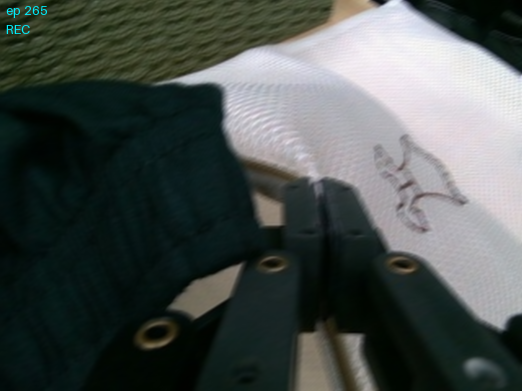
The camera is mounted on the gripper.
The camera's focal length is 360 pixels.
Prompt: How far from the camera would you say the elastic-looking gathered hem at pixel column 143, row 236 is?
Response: Along the camera's viewing axis, the elastic-looking gathered hem at pixel column 143, row 236 is 8.8 cm out.

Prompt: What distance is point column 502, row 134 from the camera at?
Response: In camera coordinates, point column 502, row 134 has a depth of 29.4 cm.

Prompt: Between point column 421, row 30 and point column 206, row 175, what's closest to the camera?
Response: Comparing how far point column 421, row 30 and point column 206, row 175 are from the camera, the nearer is point column 206, row 175.

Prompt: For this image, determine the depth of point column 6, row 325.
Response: The camera is separated from point column 6, row 325 by 8.5 cm.

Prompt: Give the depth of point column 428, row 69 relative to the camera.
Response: The depth at point column 428, row 69 is 33.2 cm.

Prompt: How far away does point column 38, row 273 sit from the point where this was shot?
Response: The z-distance from the camera to point column 38, row 273 is 9.0 cm.

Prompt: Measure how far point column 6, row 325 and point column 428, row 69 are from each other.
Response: The vector from point column 6, row 325 to point column 428, row 69 has a length of 36.4 cm.

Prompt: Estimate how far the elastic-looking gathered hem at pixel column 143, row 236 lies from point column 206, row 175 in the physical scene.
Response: The elastic-looking gathered hem at pixel column 143, row 236 lies at a distance from point column 206, row 175 of about 2.1 cm.

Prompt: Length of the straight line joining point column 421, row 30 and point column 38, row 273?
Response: distance from point column 421, row 30 to point column 38, row 273 is roughly 39.5 cm

